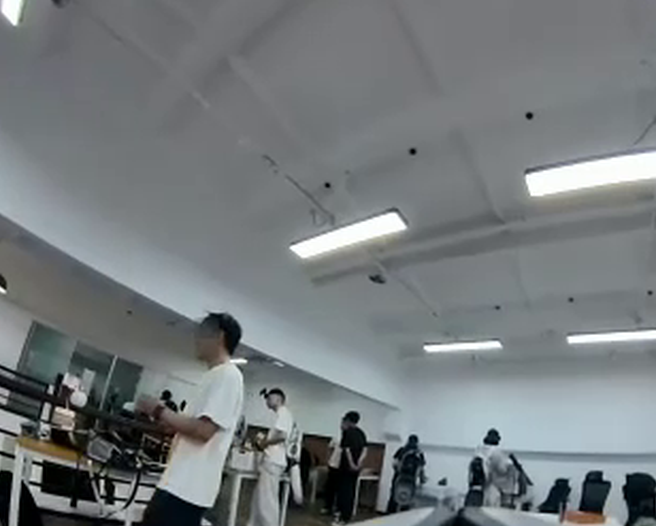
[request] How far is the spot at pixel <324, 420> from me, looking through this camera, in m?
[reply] 5.315 metres.
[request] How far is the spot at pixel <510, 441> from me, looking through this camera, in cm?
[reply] 363.1 centimetres.
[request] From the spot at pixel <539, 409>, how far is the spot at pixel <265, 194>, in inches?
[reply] 182.6 inches.
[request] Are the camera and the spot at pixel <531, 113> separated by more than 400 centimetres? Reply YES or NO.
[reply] NO.
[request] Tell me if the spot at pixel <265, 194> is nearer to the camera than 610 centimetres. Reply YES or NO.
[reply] YES.
